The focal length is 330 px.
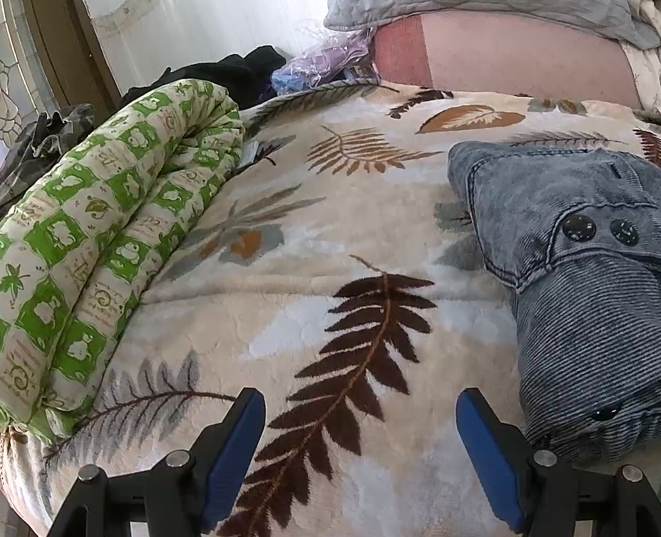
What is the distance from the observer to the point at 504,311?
17.1cm

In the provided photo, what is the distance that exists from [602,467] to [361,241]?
0.706ft

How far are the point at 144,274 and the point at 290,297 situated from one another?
154 millimetres

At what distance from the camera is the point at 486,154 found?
0.624ft

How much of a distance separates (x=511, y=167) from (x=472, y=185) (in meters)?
0.031

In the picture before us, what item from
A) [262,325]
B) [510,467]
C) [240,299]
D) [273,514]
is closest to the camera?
[510,467]

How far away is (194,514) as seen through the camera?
0.178 feet

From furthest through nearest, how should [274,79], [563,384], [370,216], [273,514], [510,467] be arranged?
[274,79]
[370,216]
[273,514]
[563,384]
[510,467]

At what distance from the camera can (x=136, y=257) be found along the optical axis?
0.857ft

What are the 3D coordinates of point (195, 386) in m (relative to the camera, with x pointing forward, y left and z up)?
(0.178, 0.083, -0.069)

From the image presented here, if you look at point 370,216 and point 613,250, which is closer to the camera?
point 613,250

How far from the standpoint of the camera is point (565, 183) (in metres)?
0.120

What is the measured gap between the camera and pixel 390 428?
0.138 m

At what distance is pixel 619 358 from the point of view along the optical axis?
0.228ft

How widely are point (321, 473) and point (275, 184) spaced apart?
0.306m

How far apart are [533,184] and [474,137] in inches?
10.31

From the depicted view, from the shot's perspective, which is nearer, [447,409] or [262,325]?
[447,409]

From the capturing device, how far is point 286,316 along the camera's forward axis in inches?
8.03

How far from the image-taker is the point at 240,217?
323 mm

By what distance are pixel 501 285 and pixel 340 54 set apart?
1.868ft

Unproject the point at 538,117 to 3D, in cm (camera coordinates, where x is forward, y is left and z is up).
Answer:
(38.3, -30.2, 23.8)

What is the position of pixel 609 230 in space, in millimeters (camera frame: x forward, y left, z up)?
(96, -110, 19)
